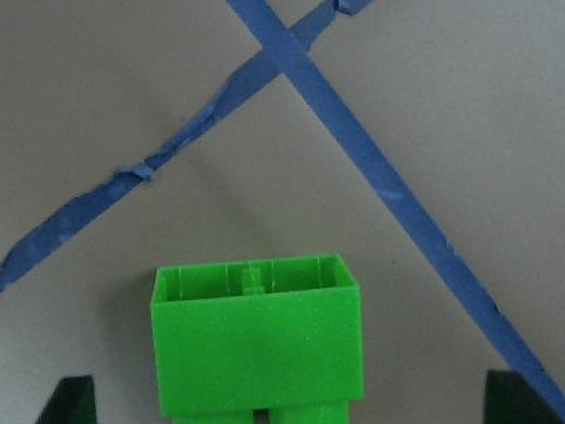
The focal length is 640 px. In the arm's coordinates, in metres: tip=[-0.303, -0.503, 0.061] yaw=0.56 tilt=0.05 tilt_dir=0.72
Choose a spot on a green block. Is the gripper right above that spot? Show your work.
Green block: at (261, 333)
Spot straight below the gripper: (274, 343)
Error right in the picture ≈ -0.004 m
Error up in the picture ≈ 0.003 m
Picture right, in the arm's axes = (cos(yaw), sin(yaw)) = (cos(0.56), sin(0.56)) = (0.847, 0.531)
Picture up, in the arm's axes = (-sin(yaw), cos(yaw)) = (-0.531, 0.847)
Move = error right * picture right + error up * picture up = -0.004 * (0.847, 0.531) + 0.003 * (-0.531, 0.847) = (-0.005, 0.000) m
Goal = tip + move = (-0.303, -0.503) + (-0.005, 0.000) = (-0.308, -0.503) m
Length of the move = sqrt((-0.005)^2 + 0.000^2) = 0.005 m
Lined up (within 0.02 m)? 0.005 < 0.02, so yes
